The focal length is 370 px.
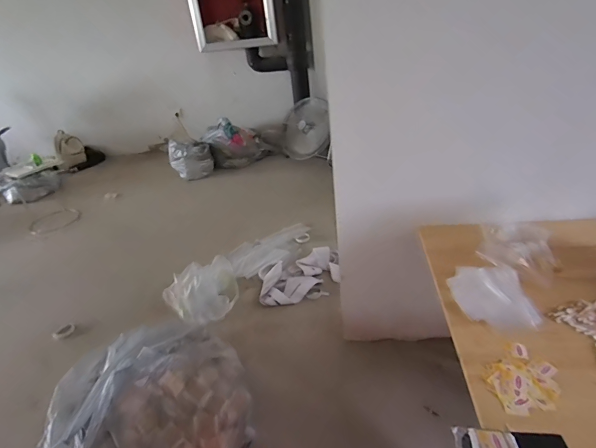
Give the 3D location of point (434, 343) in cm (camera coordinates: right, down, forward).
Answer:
(54.0, 47.3, 145.7)

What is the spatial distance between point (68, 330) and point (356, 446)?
1.44m

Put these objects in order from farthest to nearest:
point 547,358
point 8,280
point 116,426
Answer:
point 8,280 > point 116,426 > point 547,358

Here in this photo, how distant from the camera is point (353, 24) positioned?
1.07 meters

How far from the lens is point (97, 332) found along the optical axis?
2063 millimetres

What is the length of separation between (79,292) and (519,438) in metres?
2.38

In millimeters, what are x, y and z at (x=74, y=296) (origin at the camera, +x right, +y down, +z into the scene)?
(-1360, 438, 2235)

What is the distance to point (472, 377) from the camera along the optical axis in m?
0.74

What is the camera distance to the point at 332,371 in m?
1.38

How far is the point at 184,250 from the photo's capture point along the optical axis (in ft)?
9.23

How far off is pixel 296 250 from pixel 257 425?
109.1 cm

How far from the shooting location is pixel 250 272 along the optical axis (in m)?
1.96

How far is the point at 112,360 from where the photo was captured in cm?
132.6

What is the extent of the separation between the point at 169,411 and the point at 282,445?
0.37 meters

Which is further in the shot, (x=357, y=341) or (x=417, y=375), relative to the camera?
(x=357, y=341)

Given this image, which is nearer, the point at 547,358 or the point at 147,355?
the point at 547,358

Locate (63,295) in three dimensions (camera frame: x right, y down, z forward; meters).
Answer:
(-1.404, 0.428, 2.198)

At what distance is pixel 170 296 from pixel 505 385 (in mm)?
1505

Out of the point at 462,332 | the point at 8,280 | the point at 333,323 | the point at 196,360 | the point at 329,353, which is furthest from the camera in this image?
the point at 8,280

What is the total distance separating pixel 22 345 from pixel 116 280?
2.334 feet

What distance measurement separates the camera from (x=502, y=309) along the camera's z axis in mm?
857

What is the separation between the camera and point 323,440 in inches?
46.31

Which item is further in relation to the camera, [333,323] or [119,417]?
[333,323]
